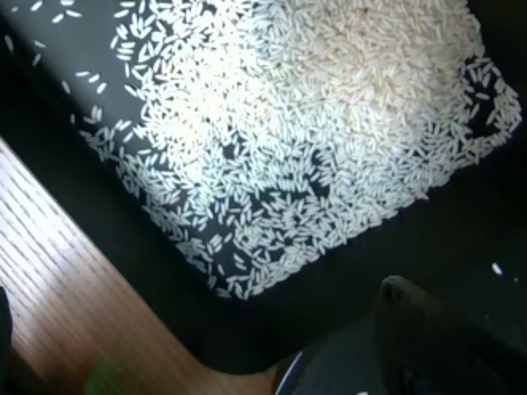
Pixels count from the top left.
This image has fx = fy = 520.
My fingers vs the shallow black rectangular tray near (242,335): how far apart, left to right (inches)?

Approximately 1.0in to the right.

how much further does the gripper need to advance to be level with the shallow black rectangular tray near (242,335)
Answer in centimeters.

10.7cm along the approach axis.

